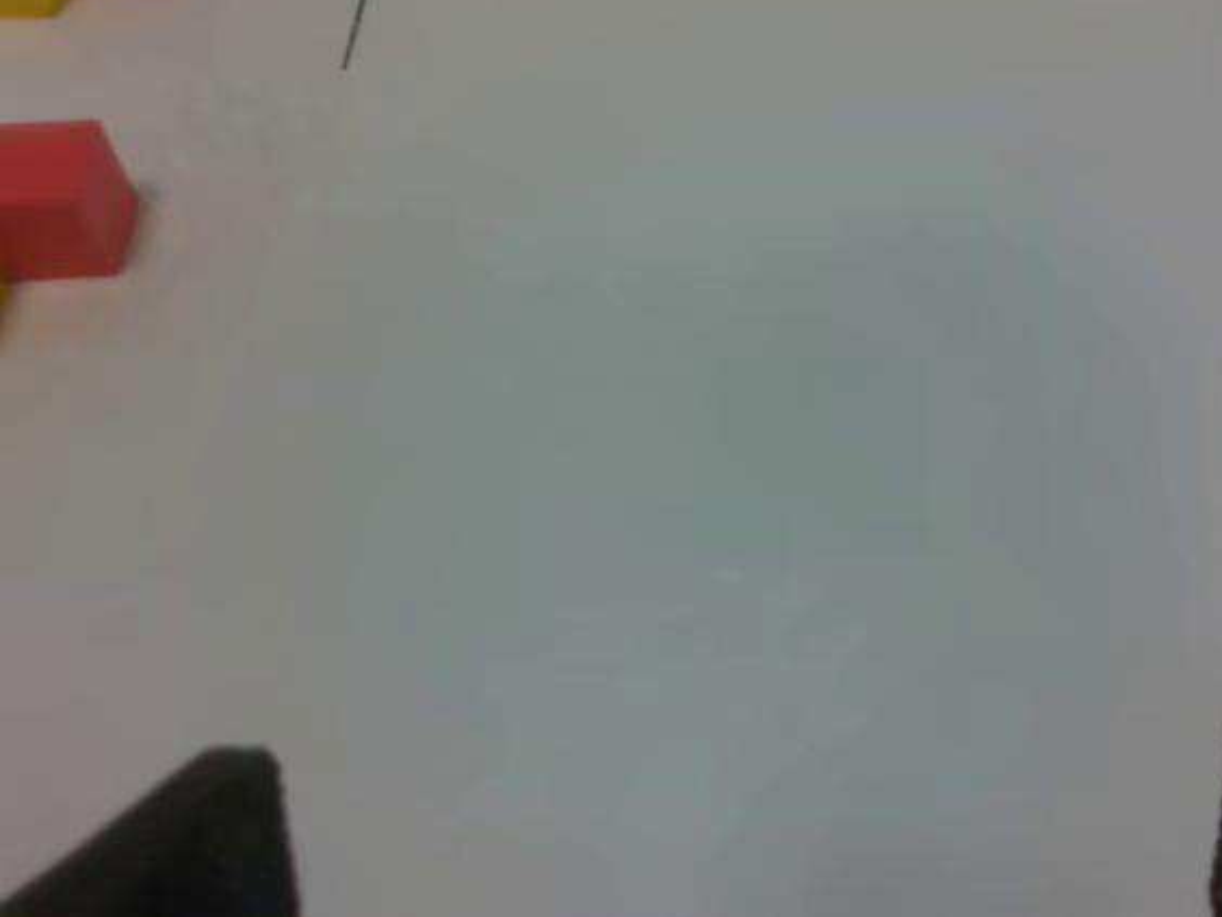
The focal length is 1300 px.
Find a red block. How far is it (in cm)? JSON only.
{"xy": [70, 202], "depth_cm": 45.9}
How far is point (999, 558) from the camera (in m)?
0.400
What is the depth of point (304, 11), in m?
0.586
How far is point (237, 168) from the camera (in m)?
0.526
